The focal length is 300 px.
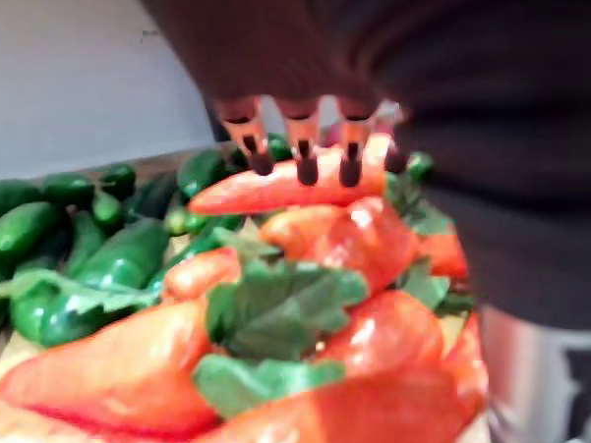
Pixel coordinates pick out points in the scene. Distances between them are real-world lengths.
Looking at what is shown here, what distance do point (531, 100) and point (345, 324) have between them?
87 mm

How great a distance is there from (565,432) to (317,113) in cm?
12.1

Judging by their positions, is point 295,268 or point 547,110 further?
point 295,268

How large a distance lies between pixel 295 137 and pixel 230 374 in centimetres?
9.8

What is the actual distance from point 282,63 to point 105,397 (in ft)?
0.390

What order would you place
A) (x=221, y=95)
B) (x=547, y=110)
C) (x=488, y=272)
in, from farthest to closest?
(x=221, y=95) → (x=488, y=272) → (x=547, y=110)

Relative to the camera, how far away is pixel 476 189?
0.059 metres

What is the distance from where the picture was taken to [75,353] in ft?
0.380

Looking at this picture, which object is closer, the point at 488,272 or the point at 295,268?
the point at 488,272

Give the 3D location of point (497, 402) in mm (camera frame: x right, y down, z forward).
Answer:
(53, 47, 75)

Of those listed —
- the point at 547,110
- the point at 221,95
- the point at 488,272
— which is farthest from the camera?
the point at 221,95

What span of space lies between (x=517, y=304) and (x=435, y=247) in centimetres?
9.7

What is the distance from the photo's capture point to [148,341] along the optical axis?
107 mm

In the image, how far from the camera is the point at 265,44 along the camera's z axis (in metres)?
0.071

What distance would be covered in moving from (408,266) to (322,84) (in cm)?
9.5

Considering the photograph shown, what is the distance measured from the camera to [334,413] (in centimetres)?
8.9

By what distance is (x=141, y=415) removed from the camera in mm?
102

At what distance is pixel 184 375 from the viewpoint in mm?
102

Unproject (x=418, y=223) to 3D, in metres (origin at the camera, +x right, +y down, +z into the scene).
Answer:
(0.068, 0.001, 0.161)

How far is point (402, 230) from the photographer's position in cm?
13.7

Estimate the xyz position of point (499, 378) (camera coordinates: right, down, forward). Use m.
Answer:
(0.052, 0.040, 0.073)

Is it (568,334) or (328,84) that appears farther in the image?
(328,84)

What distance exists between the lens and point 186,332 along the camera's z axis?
10.6cm
